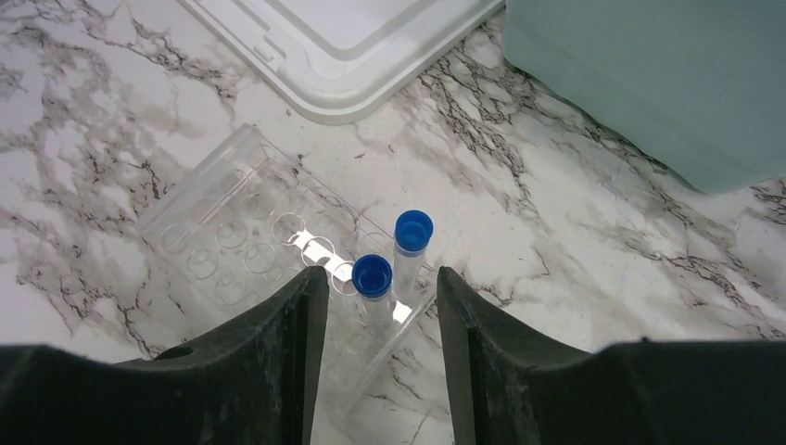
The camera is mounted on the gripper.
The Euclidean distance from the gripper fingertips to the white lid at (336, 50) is seventeen centimetres.
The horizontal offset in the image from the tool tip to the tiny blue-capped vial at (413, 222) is one centimetre to the right.
